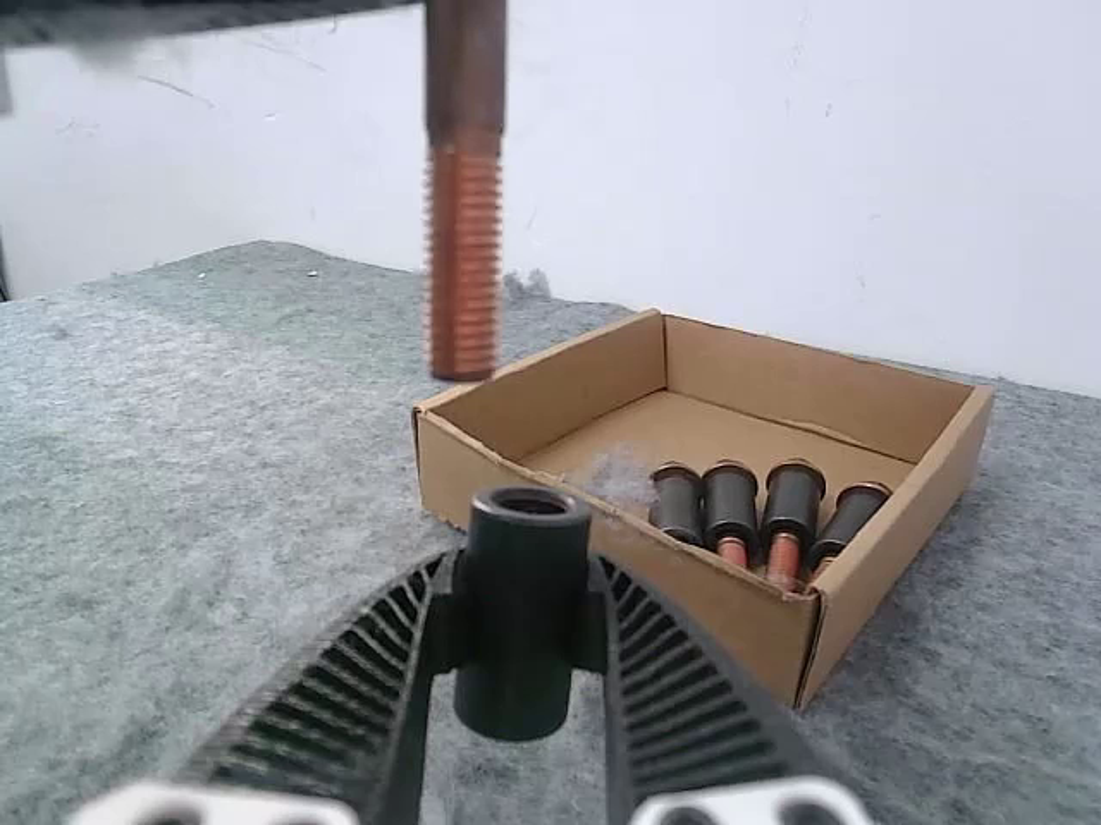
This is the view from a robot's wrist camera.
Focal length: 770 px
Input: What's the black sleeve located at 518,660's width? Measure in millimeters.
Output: 20 millimeters
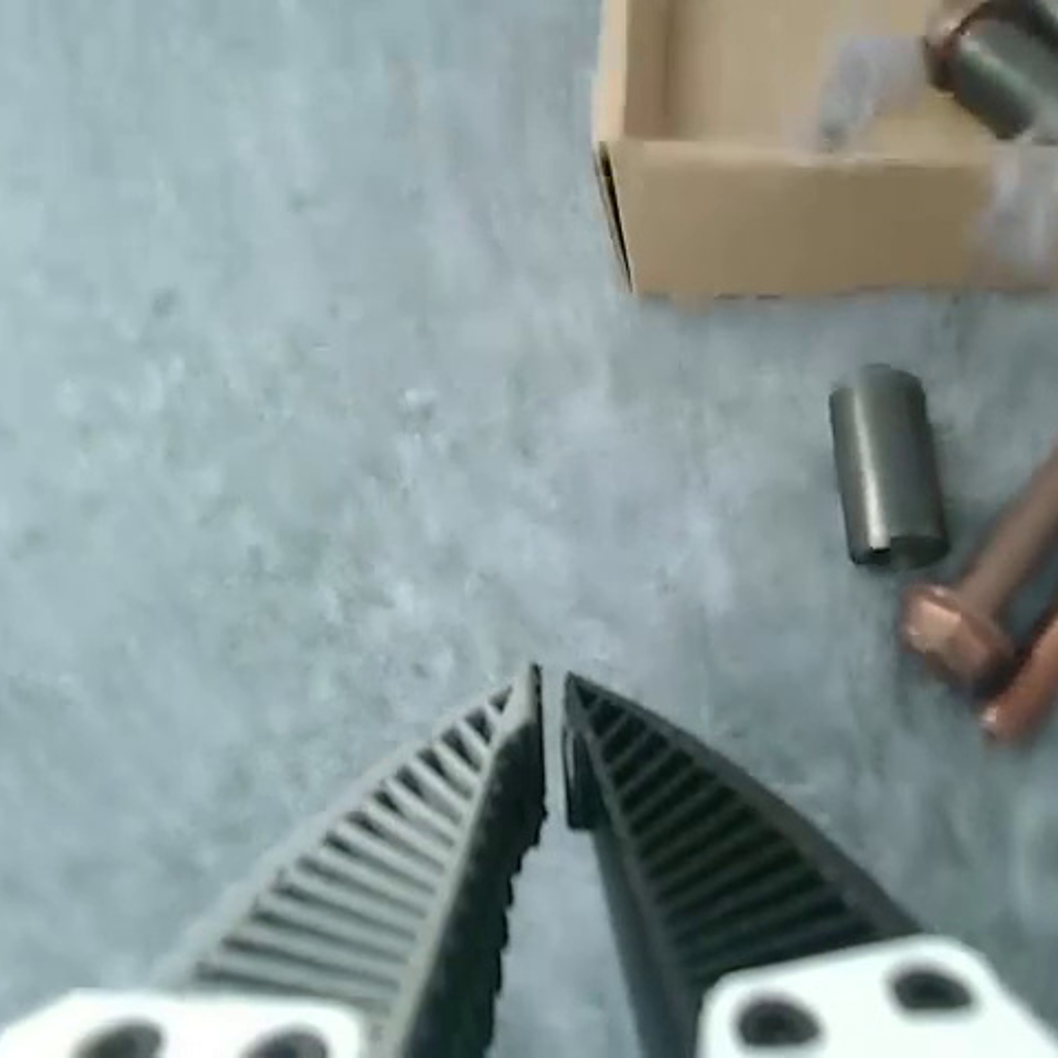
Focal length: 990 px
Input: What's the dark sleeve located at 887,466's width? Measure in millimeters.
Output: 18 millimeters
